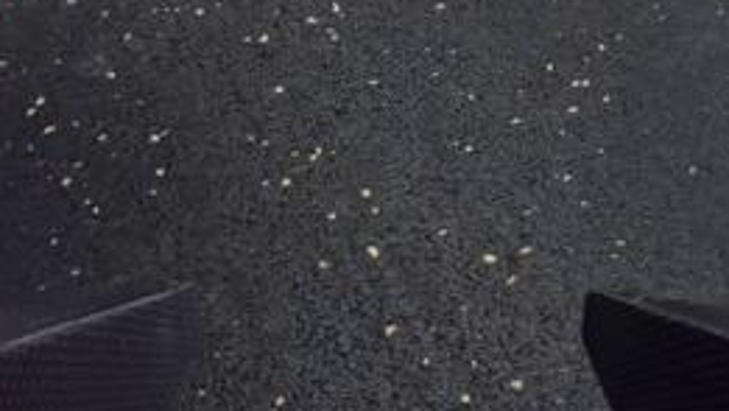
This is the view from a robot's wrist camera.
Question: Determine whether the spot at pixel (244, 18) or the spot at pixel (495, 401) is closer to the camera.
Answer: spot at pixel (495, 401)

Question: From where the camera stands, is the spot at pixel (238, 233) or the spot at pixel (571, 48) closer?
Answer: spot at pixel (238, 233)

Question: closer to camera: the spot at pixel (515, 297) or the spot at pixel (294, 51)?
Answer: spot at pixel (515, 297)

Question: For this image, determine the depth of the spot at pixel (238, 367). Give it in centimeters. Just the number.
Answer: 29.4

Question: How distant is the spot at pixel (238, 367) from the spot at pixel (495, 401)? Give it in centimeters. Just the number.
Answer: 12.3

